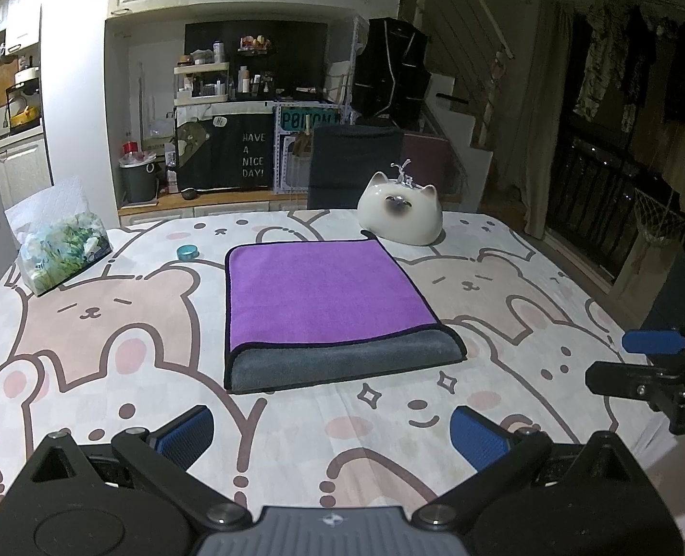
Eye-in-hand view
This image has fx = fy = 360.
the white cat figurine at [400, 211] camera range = 0.68 m.
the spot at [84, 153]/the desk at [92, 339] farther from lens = The spot at [84, 153].
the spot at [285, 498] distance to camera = 0.27 m.
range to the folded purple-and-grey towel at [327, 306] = 0.50 m.
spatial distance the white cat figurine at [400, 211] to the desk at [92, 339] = 0.57 m.
